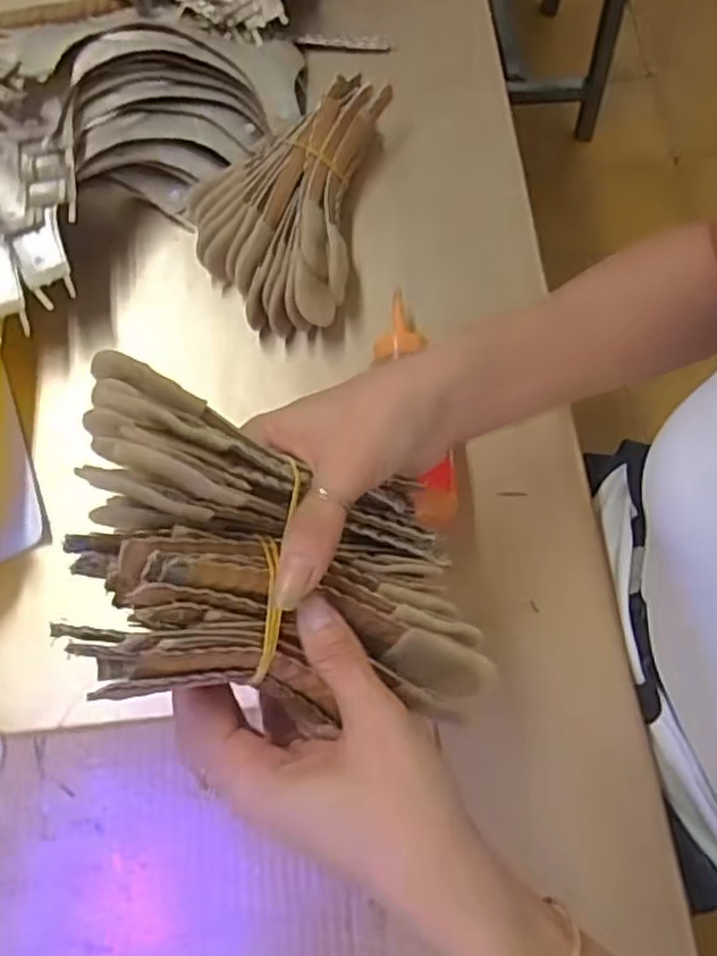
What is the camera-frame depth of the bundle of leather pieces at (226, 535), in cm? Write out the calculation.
Opposite edges: (50, 632), (479, 632)
Actual size parallel to the image plane ≈ 17.8 cm
Size in pixels = 479 - 50 = 429 px
Focal length ≈ 750 px
Distance from the camera = focal length × actual size / size in pixels = 750 × 17.8 / 429 = 31.1 cm
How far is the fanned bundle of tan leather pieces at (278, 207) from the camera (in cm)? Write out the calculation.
Opposite edges: (341, 75), (280, 338)
Actual size parallel to the image plane ≈ 18.0 cm
Size in pixels = √((341 - 280)² + (338 - 75)²) = 270 px
Distance from the camera = focal length × actual size / size in pixels = 750 × 18.0 / 270 = 50.0 cm
